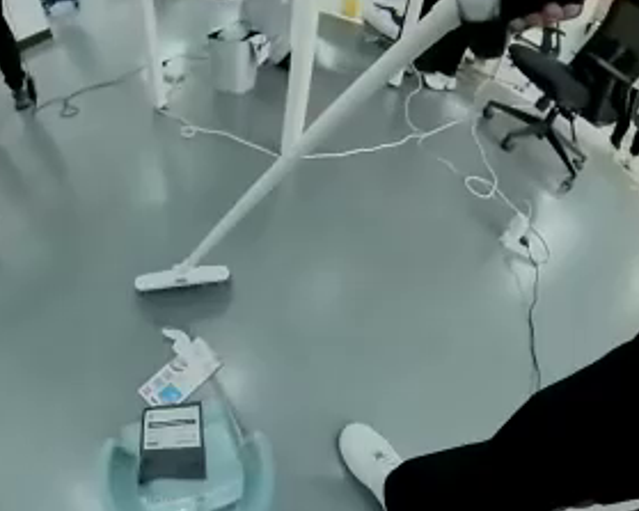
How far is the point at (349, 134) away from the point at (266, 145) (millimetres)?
387 mm.
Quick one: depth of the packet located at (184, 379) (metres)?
0.714 m.
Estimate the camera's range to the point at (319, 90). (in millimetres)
1871 mm.
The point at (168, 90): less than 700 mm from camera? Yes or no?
No.
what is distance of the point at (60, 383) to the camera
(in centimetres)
62.1 cm.
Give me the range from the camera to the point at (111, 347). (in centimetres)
72.0 cm.
